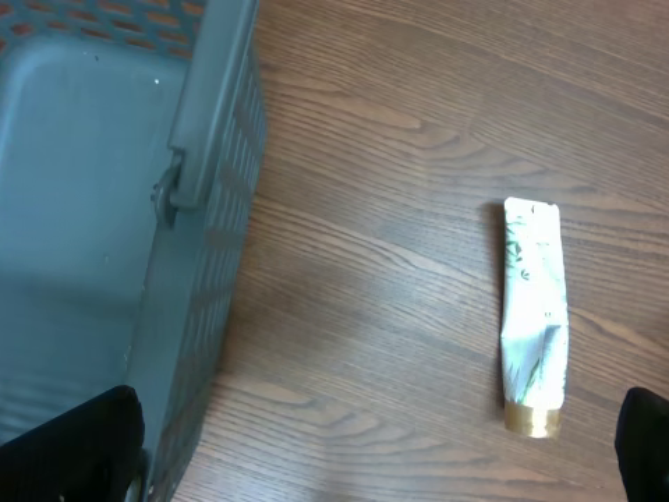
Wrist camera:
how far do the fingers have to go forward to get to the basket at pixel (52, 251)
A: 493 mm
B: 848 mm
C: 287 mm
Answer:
C
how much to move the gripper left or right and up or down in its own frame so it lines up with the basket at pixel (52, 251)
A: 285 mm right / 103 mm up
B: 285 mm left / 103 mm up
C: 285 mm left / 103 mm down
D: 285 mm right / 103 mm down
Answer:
C
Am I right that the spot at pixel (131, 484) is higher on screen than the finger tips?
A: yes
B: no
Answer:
B
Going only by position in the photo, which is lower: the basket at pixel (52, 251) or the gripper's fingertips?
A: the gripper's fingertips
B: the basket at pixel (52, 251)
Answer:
A
